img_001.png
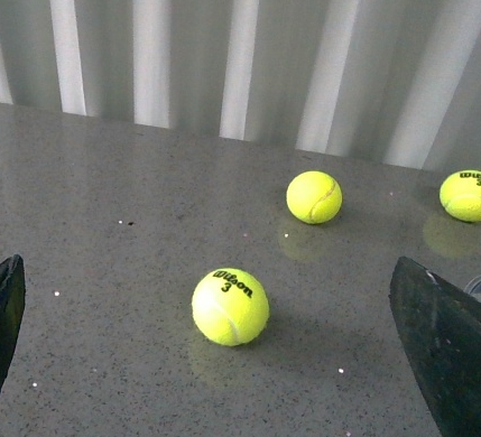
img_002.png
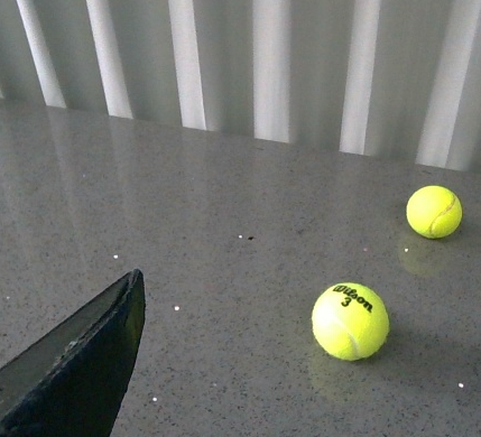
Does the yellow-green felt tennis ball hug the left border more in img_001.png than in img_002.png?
yes
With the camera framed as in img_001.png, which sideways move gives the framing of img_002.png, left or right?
left
